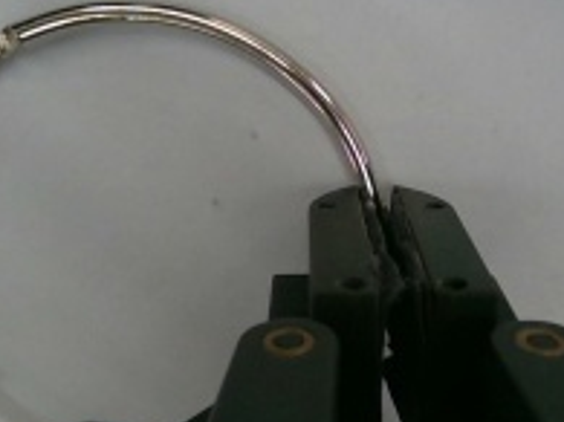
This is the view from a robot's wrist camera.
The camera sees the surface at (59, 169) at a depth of 4.4 inches.
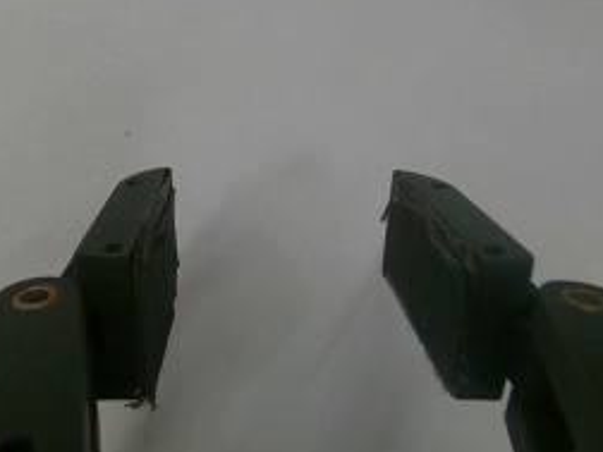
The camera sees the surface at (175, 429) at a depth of 4.6 inches.
